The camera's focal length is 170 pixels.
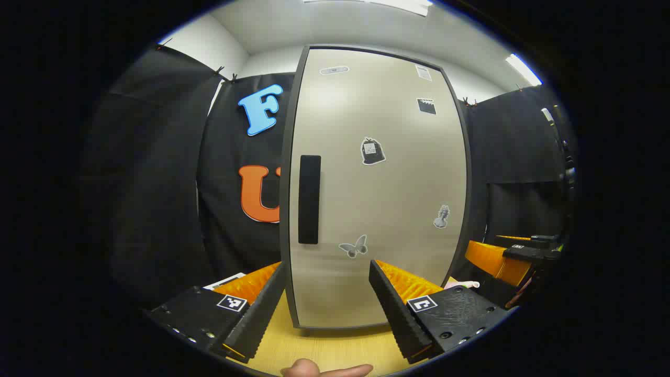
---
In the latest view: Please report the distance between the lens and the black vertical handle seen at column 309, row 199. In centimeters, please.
25.7 cm
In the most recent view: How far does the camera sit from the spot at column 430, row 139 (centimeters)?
26.5 cm
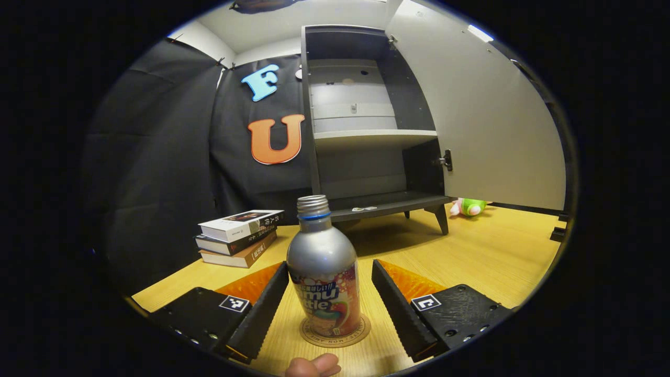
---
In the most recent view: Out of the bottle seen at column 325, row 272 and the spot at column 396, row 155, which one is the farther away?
the spot at column 396, row 155
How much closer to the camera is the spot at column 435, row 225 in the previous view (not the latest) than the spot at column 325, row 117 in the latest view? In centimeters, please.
34.0 cm
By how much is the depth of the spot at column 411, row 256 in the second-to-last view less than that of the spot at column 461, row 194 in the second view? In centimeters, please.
4.1 cm
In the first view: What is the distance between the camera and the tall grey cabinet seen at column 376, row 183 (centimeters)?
26.3 cm
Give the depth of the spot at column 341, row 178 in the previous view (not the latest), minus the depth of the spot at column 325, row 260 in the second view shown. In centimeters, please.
14.4 cm
